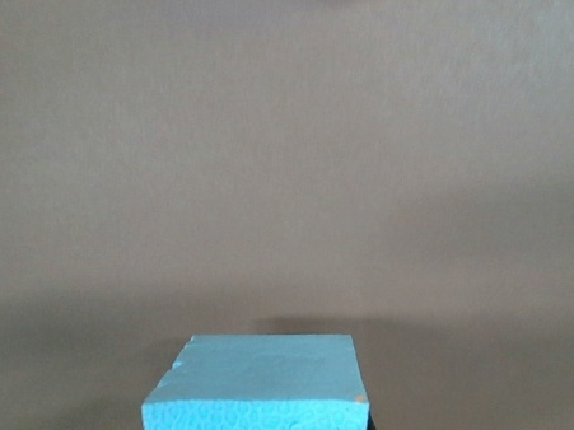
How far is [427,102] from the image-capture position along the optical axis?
0.204m

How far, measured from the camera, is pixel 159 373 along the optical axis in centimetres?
22.3

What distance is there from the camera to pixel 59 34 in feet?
0.701

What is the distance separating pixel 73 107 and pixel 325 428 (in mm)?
173

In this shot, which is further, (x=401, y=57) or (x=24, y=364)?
(x=24, y=364)

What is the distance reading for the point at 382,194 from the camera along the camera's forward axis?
209mm

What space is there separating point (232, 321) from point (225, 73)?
10.7cm

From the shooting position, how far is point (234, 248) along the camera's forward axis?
0.215 meters

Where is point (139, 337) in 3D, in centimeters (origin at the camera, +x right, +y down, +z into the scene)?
(-6.7, 5.6, 22.2)

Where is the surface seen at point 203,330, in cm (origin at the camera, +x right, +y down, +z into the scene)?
(-3.8, 5.2, 22.0)

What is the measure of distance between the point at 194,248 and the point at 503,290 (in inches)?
5.33

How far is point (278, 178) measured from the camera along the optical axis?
0.211 m

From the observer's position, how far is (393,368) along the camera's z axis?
0.704 feet

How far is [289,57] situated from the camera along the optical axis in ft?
0.679

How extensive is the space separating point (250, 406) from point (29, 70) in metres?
0.179

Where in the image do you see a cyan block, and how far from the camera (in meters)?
[255,429], 0.116 meters

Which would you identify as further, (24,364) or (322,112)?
(24,364)
